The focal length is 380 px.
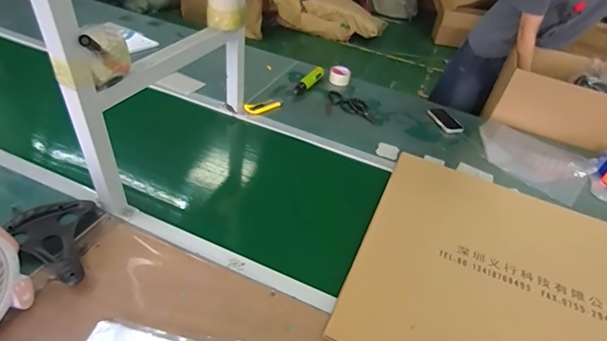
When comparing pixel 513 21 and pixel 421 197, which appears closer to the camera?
pixel 421 197

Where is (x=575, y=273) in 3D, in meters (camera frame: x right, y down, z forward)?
(0.650, 0.248, 0.883)

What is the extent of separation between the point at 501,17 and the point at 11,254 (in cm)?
168.6

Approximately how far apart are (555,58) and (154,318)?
166.9cm

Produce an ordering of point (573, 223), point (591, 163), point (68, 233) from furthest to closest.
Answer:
point (591, 163)
point (573, 223)
point (68, 233)

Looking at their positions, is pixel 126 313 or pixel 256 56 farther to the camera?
pixel 256 56

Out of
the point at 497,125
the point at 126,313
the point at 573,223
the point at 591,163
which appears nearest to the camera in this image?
the point at 126,313

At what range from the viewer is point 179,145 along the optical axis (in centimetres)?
133.4

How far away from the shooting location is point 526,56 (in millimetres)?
1390

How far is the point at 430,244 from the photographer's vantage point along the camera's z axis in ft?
2.986

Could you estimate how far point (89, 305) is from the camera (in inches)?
28.16

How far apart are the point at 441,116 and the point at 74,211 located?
1208 millimetres

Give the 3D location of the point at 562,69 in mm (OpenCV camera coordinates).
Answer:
(1027, -399, 1509)

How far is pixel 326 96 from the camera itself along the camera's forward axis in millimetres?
1443

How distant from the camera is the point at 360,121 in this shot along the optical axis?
52.82 inches

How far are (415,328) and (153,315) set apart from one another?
52.0 cm

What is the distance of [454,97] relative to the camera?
173.2 centimetres

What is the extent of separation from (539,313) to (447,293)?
0.199 meters

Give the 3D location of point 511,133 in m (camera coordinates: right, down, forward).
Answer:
(0.753, -0.132, 1.367)

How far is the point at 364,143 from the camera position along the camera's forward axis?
4.067 feet

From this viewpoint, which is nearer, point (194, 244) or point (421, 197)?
point (194, 244)

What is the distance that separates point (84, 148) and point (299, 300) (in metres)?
0.539

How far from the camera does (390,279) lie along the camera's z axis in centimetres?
81.7
